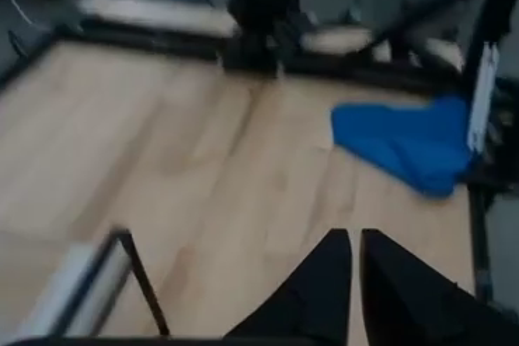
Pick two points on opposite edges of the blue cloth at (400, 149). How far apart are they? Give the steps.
True size ≈ 16.6 cm
Edges: (354, 153), (466, 145)
Size in pixels = √((466 - 354)² + (153 - 145)²) = 112 px
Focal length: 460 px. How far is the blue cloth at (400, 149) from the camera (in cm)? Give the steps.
Depth = focal length · true size / size in pixels = 460 · 16.6 / 112 = 68.2 cm
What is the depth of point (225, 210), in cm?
56.3
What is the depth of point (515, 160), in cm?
80.9
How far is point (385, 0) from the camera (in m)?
2.694
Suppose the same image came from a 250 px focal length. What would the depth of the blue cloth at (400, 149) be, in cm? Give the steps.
Depth = focal length · true size / size in pixels = 250 · 16.6 / 112 = 37.1 cm
